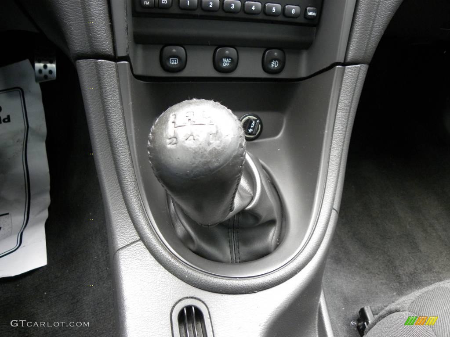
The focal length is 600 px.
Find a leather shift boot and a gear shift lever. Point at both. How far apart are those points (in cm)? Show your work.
Leather shift boot: at (239, 223), depth: about 49.1 cm
Gear shift lever: at (213, 183), depth: about 35.9 cm
Gap in the image plane: about 4.1 cm
Depth gap = 49.1 - 35.9 = 13.2 cm
Total distance = sqrt(gap in the image plane^2 + depth gap^2) = sqrt(4.1^2 + 13.2^2) = 13.8 cm
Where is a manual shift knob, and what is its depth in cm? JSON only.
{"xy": [199, 157], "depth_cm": 34.9}
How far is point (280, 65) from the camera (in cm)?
55.3
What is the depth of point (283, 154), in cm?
57.9
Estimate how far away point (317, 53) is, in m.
0.545
